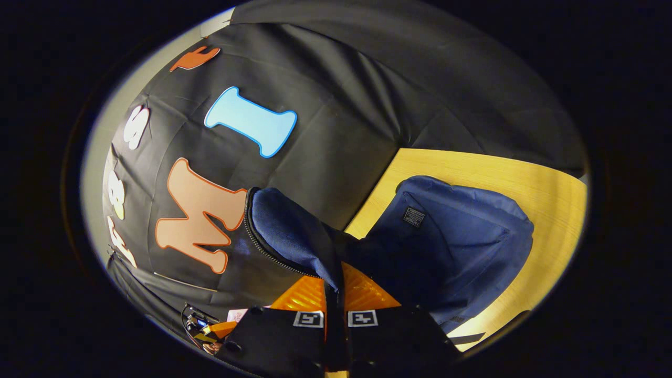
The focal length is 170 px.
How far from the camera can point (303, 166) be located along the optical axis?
458mm

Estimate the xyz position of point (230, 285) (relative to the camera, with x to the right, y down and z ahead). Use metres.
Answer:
(-0.407, 0.404, 0.461)

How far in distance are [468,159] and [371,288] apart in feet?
1.274

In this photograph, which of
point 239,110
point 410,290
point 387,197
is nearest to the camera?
point 410,290

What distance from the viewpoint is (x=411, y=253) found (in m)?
0.223

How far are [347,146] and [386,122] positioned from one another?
171mm

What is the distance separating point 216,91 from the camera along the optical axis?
12.21 inches

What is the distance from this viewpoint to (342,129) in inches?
18.28

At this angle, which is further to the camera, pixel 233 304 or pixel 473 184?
pixel 233 304

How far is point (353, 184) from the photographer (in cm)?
53.7

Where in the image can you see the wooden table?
[545, 184]

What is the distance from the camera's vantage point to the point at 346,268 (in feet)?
0.398

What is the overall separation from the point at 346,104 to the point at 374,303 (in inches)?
20.80

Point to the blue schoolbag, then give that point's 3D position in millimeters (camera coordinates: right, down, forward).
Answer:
[456,235], at (176, 69, 188)

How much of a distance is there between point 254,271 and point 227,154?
0.450m

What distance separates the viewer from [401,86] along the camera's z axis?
43.0 centimetres

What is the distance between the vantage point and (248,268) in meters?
0.467

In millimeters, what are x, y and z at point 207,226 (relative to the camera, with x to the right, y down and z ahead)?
(-376, 109, 375)

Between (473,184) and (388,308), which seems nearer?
(388,308)
